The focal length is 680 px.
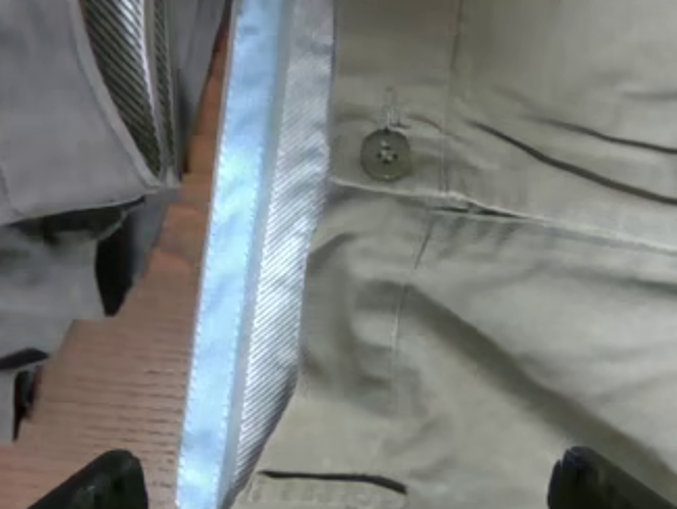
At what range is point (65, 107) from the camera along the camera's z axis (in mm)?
173

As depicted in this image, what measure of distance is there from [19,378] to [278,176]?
0.105 metres

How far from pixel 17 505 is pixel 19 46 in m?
0.151

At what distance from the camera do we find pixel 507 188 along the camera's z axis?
0.726 feet

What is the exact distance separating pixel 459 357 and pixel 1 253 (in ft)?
0.473

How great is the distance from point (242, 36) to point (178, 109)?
3.2 cm

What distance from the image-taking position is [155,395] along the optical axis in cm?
22.8

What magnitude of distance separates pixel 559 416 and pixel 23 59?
19.5 centimetres

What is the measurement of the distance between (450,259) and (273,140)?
0.070m

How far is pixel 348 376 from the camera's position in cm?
22.6

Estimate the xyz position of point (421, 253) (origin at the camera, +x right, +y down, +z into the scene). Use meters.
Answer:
(0.027, 0.000, 0.223)

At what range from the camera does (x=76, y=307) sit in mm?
193

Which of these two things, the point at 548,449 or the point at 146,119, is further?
the point at 548,449

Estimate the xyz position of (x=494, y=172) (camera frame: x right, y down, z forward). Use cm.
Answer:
(5.1, -2.7, 22.1)

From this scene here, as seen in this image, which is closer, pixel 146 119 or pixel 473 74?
pixel 146 119

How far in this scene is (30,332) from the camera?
8.39 inches

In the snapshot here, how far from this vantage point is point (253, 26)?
220 millimetres

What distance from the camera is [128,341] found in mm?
227

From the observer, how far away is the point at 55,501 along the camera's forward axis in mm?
76

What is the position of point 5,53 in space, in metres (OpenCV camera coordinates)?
(-0.089, -0.054, 0.181)

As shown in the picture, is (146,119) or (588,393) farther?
(588,393)
